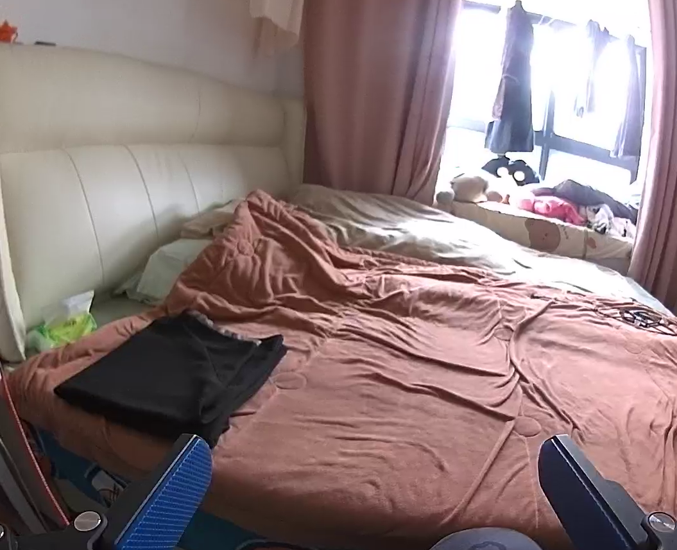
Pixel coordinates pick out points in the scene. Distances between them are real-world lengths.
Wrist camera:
Point (x=437, y=170) lies at a distance from point (x=351, y=96) of about 2 ft.
Of point (x=398, y=518) and point (x=544, y=78), the camera is farther from point (x=544, y=78).
The distance from the camera to point (x=437, y=170) is 6 ft.
The distance from point (x=544, y=78) to point (x=572, y=499) is 9 ft.
The direct distance between point (x=410, y=454) and point (x=362, y=43) works out to 6 ft.
As far as I can tell, point (x=362, y=43) is 6 ft from the camera.
The estimated depth of point (x=351, y=96) from the camera is 6 ft.
